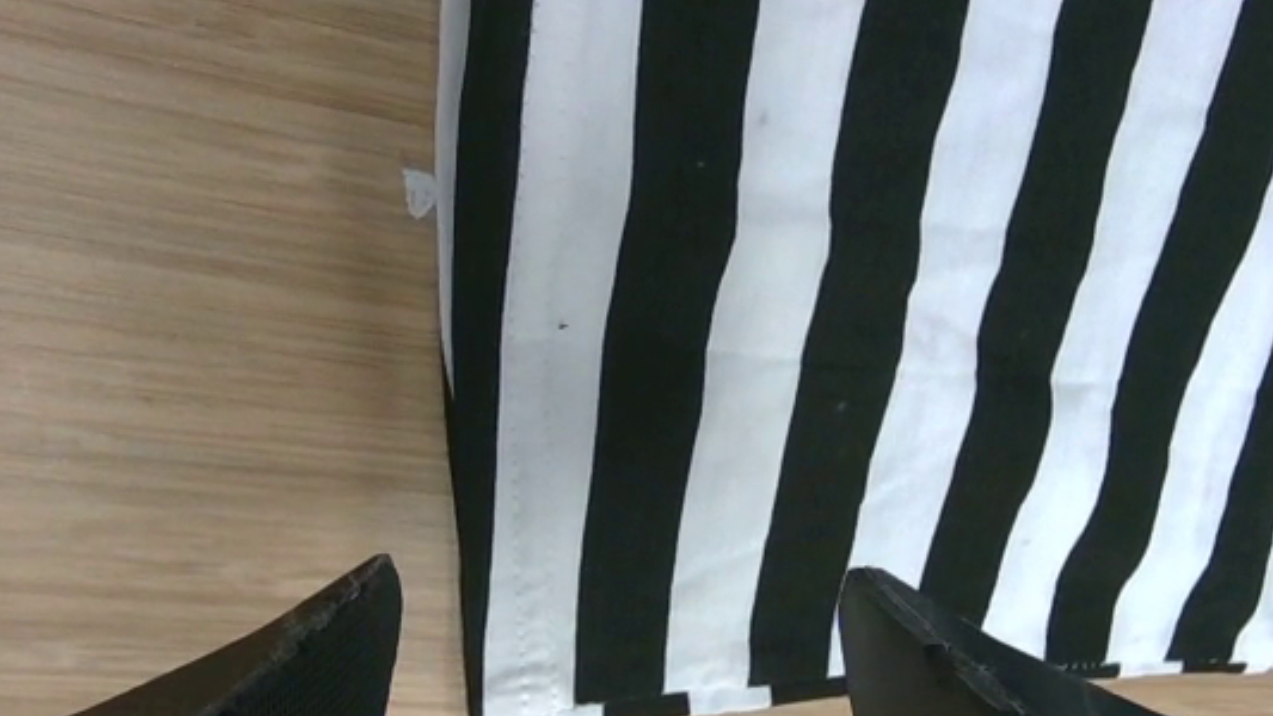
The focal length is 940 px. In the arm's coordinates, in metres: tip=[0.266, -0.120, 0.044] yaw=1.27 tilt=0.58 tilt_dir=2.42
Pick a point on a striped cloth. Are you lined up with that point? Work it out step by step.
Striped cloth: pixel (939, 239)
Spot straight below the gripper: (583, 509)
Offset right in the picture ~ 0.070 m
Offset up in the picture ~ 0.049 m
Picture right, in the arm's axes = (cos(yaw), sin(yaw)) = (cos(1.27), sin(1.27)) = (0.296, 0.955)
Picture up, in the arm's axes = (-sin(yaw), cos(yaw)) = (-0.955, 0.296)
Move = offset right * picture right + offset up * picture up = 0.070 * (0.296, 0.955) + 0.049 * (-0.955, 0.296) = (-0.026, 0.081) m
New position = tip + move = (0.266, -0.120) + (-0.026, 0.081) = (0.240, -0.039) m
Length of the move = sqrt((-0.026)**2 + 0.081**2) = 0.085 m
Lined up (within 0.02 m)? 0.085 >= 0.02, so no
